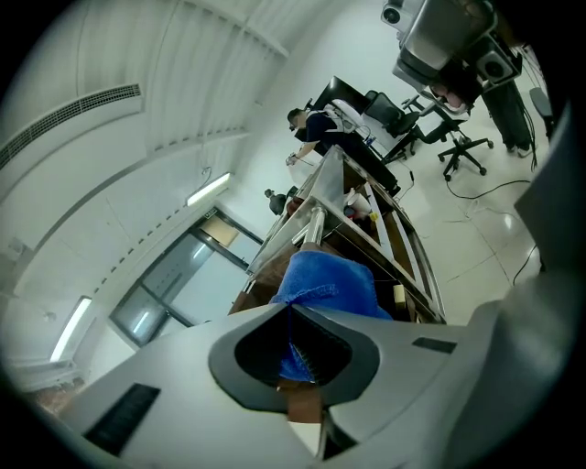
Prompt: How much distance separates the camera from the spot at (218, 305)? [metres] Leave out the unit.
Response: 2.42

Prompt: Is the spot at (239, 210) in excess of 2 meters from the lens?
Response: yep

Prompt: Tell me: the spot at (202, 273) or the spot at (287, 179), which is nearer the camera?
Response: spot at (202, 273)

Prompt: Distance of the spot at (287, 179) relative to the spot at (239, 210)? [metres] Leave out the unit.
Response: 1.47

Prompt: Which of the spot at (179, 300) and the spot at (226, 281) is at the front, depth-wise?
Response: spot at (179, 300)

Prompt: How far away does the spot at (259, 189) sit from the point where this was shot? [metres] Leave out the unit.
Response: 3.55

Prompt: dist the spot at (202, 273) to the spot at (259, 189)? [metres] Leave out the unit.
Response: 2.48

